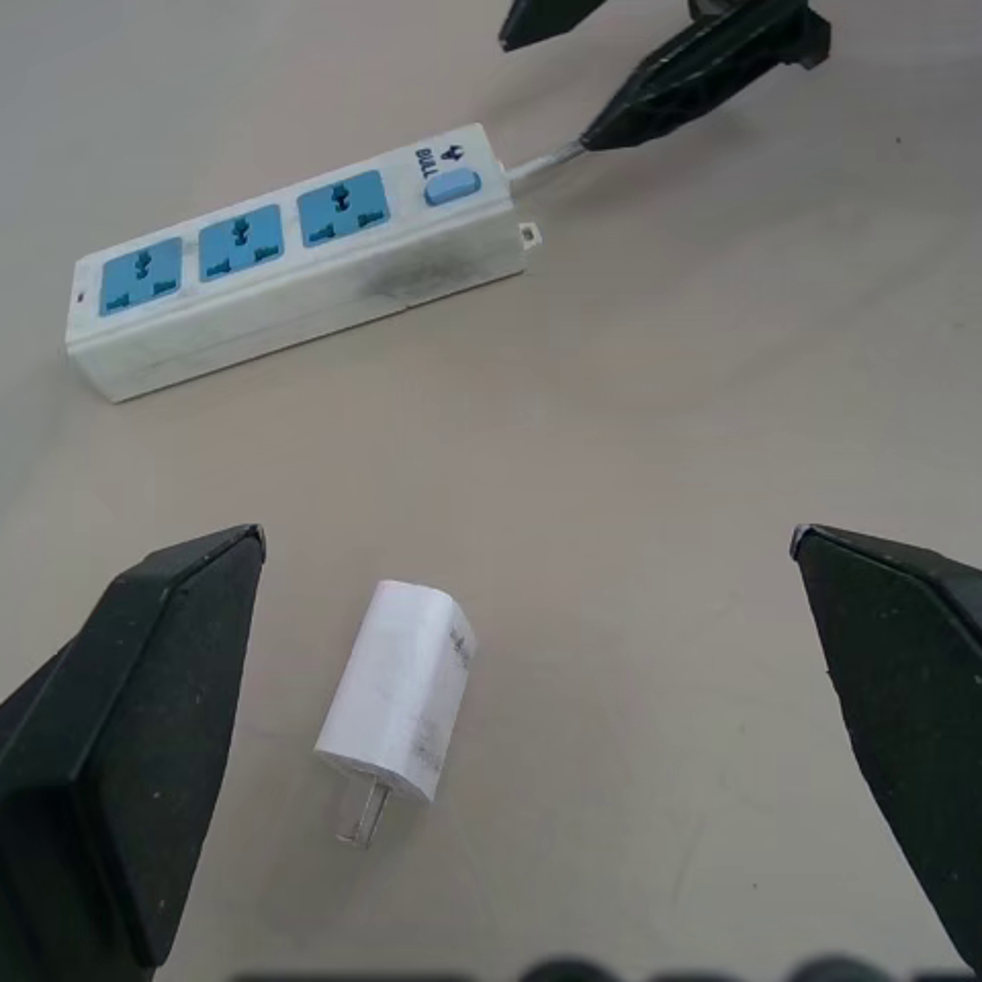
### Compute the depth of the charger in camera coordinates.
7.4 inches

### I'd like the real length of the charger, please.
2.8 inches

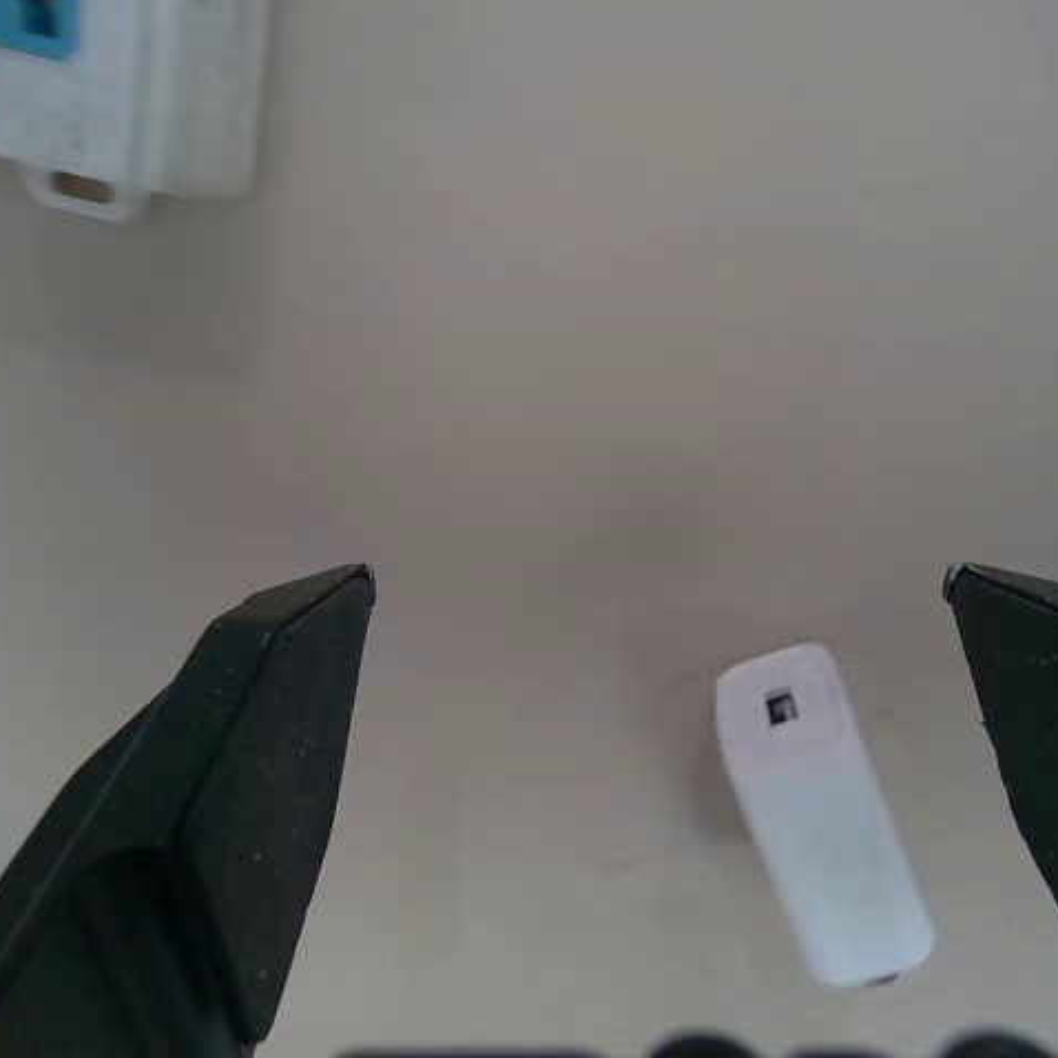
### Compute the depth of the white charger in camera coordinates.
5.9 inches

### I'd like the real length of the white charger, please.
2.4 inches

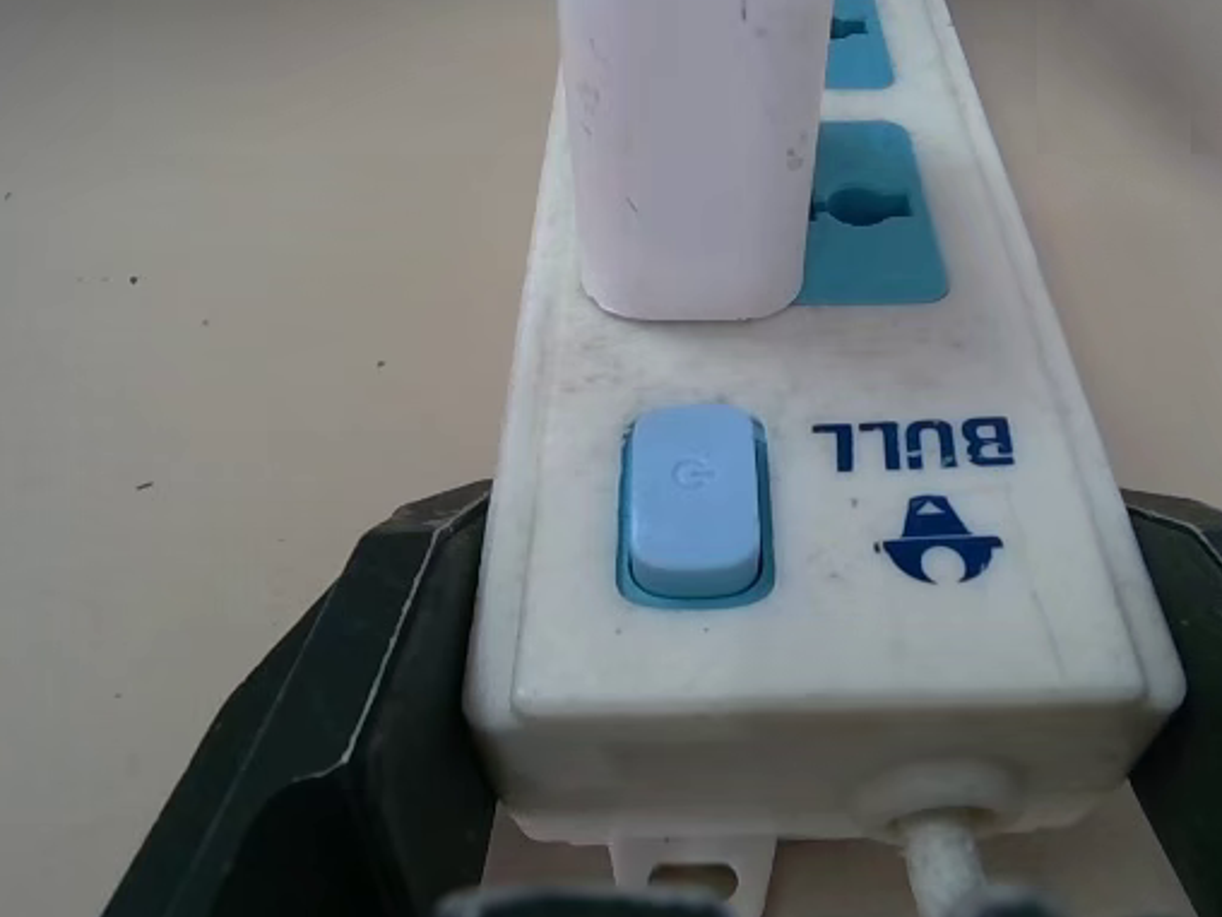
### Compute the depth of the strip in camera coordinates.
2.9 inches

